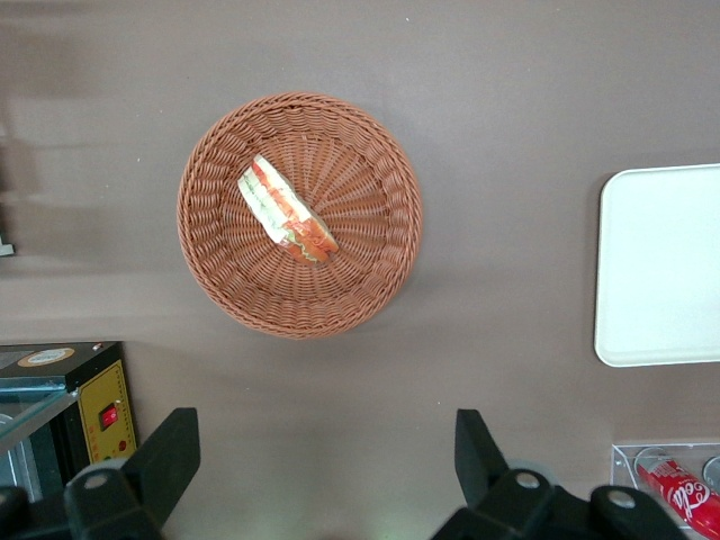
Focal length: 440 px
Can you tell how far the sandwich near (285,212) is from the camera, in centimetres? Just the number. 46.3
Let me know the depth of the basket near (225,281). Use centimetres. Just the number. 55.8
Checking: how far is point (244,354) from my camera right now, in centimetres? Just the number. 61.9
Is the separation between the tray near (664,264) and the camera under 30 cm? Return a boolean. false
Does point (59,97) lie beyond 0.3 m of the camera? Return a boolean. true
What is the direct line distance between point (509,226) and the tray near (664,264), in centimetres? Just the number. 21.3
